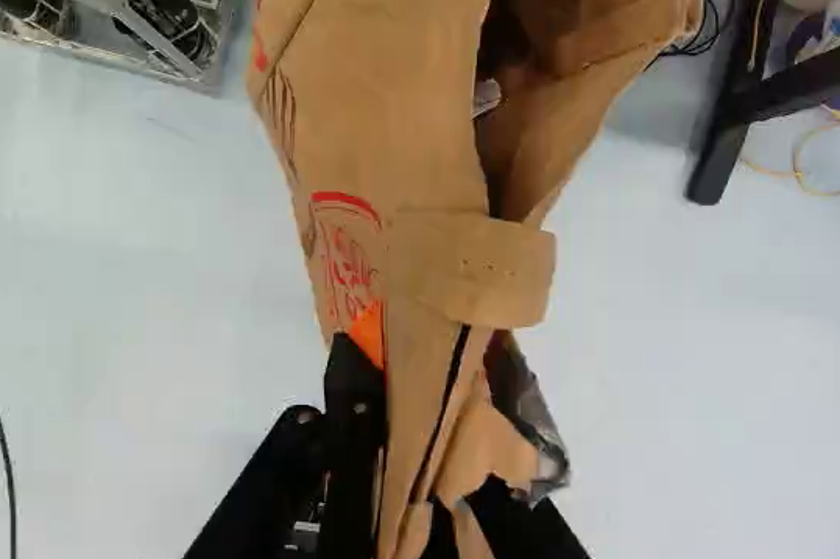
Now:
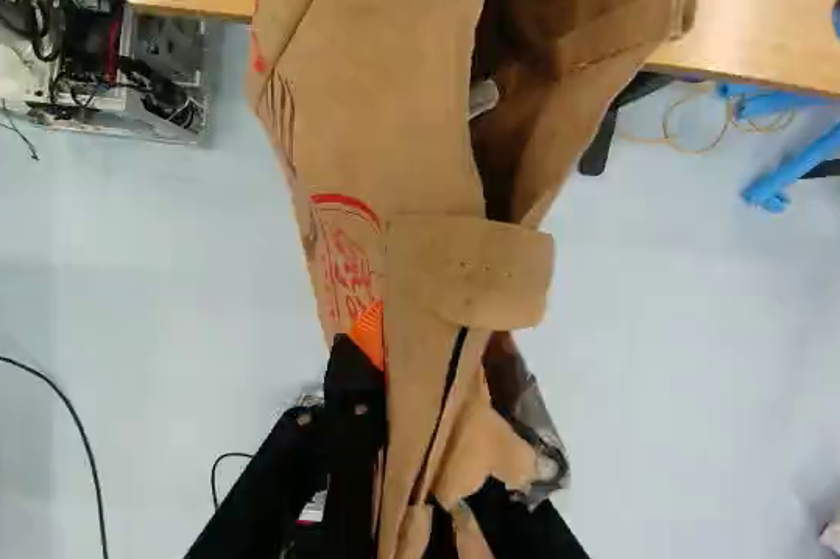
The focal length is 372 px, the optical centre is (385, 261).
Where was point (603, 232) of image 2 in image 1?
[703, 278]
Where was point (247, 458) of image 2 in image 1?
[205, 501]
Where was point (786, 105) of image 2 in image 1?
out of view
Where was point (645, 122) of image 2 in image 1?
[773, 150]
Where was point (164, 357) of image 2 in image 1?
[118, 356]
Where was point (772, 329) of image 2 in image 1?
out of view
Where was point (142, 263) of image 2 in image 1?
[108, 232]
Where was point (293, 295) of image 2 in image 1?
[297, 300]
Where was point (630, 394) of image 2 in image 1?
[702, 486]
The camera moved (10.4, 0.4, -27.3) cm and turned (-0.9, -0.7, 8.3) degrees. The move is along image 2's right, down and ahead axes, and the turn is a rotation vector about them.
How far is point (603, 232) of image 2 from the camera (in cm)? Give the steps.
Match in image 1: (703, 278)
Lens distortion: small
Without the rotation = (703, 278) rotated by (0.9, 0.7, -8.3) degrees = (710, 225)
Shift in x = 710 - 603 = 107 px
Pixels from centre = 710 - 385 = 325 px
Depth = (focal length × move right - pixels from centre × move ahead) / shift = (372 × 10.4 - 325 × (-27.3)) / 107 = (3868.8 - (-8872.5)) / 107 = 12741.3 / 107 = 119.1 cm
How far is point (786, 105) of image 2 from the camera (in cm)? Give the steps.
Match in image 1: out of view, so can't triangulate
Depth ≈ 111.2 cm
